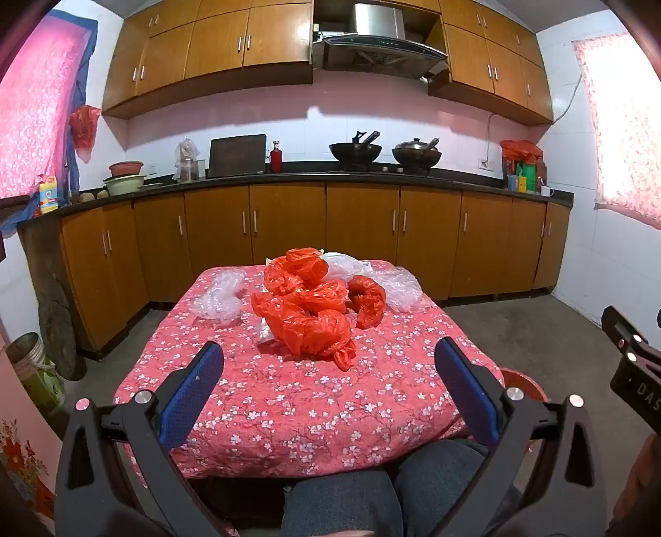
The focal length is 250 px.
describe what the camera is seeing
A kitchen with brown cabinets and a dark countertop, with red and clear plastic bags piled on a table covered in a floral cloth, and someone in jeans seated in front of it.

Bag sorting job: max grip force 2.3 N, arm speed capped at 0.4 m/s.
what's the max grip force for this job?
2.3 N

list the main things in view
plastic bags, floral tablecloth, cabinets, range hood, two dark pans, curtains, gripper jaws

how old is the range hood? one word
Unknown

Please give distance of the red flowered cloth at (289, 397) from the surface at (236, 127). Roughly is fine.
1.8 metres

At what distance from the camera does the white bag at (345, 264) appear? Roughly is fine.
0.4 metres

